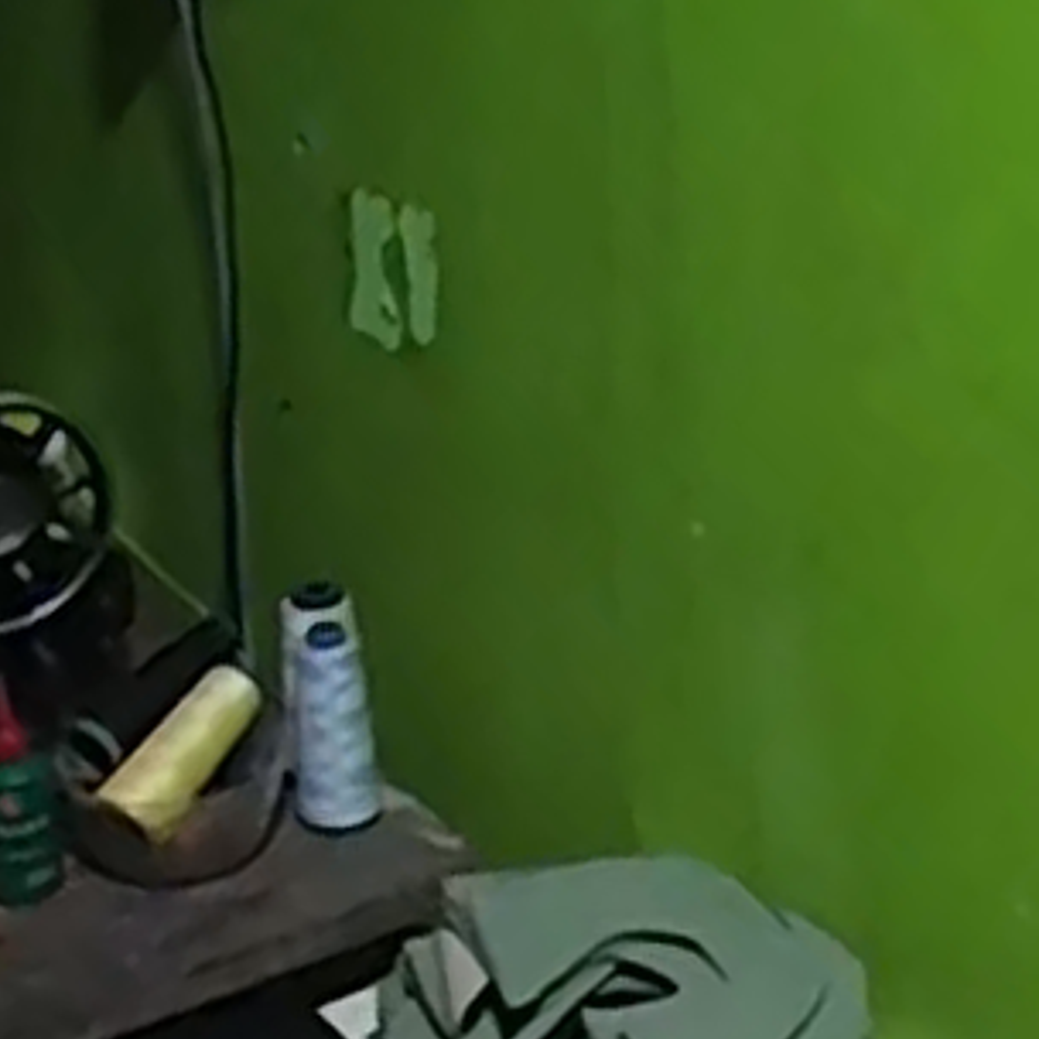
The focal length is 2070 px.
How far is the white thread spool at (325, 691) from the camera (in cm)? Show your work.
Edge pixels: (315, 582), (342, 833)
Physical size ≈ 13.9 cm
Size in the image = sqrt((342 - 315)^2 + (833 - 582)^2) = 252 px
Depth = focal length * physical size / size in the image = 2070 * 13.9 / 252 = 114.2 cm
